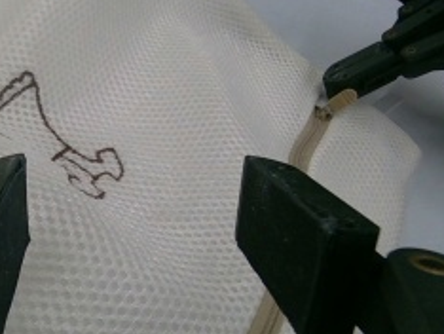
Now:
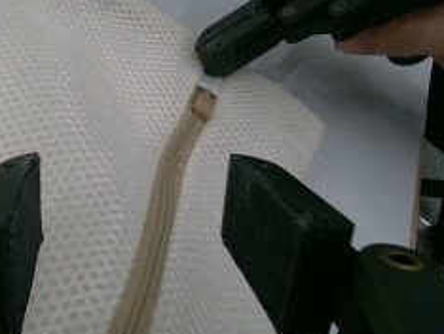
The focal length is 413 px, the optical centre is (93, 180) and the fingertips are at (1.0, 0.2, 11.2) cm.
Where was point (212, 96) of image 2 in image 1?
[328, 114]
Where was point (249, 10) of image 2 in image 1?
[374, 50]
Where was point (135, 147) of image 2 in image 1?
[271, 143]
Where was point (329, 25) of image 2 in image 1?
out of view
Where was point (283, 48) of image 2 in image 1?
[397, 83]
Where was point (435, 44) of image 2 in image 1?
out of view
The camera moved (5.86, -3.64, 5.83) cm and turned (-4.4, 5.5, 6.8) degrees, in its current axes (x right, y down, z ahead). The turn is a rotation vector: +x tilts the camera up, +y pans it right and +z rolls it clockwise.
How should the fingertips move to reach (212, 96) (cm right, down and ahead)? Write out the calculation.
Match in image 1: (328, 114)
Lens distortion: small
Without the rotation = (328, 114) rotated by (4.4, -5.5, -6.8) degrees = (271, 61)
Disparity in x = 271 - 212 = 59 px
Pixels from centre = 271 - 93 = 178 px
Depth = (focal length * move right - pixels from centre * move ahead) / disparity = (413 * 5.86 - 178 * 5.83) / 59 = (2420.18 - 1037.74) / 59 = 1382.44 / 59 = 23.4 cm
Right of the camera = (x - centre x) * depth / focal length = (212 - 93) * 23.4 / 413 = 6.7 cm
Down from the camera = (y - centre y) * depth / focal length = (96 - 180) * 23.4 / 413 = -4.8 cm
Offset = (right, down, depth) - fingertips = (6.7, -4.8, 23.4) - (1.0, 0.2, 11.2) = (5.7, -5.0, 12.2) cm
Would the fingertips close on that exact spot? no
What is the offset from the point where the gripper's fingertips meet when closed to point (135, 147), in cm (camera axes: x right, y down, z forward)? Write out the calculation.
Match in image 1: (271, 143)
Lens distortion: small
Without the rotation = (271, 143) rotated by (4.4, -5.5, -6.8) degrees = (220, 95)
Disparity in x = 220 - 135 = 85 px
Pixels from centre = 220 - 93 = 127 px
Depth = (focal length * move right - pixels from centre * move ahead) / disparity = (413 * 5.86 - 127 * 5.83) / 85 = (2420.18 - 740.41) / 85 = 1679.77 / 85 = 19.8 cm
Right of the camera = (x - centre x) * depth / focal length = (135 - 93) * 19.8 / 413 = 2.0 cm
Down from the camera = (y - centre y) * depth / focal length = (147 - 180) * 19.8 / 413 = -1.6 cm
Offset = (right, down, depth) - fingertips = (2.0, -1.6, 19.8) - (1.0, 0.2, 11.2) = (1.0, -1.8, 8.6) cm
Would the fingertips close on that exact spot? no
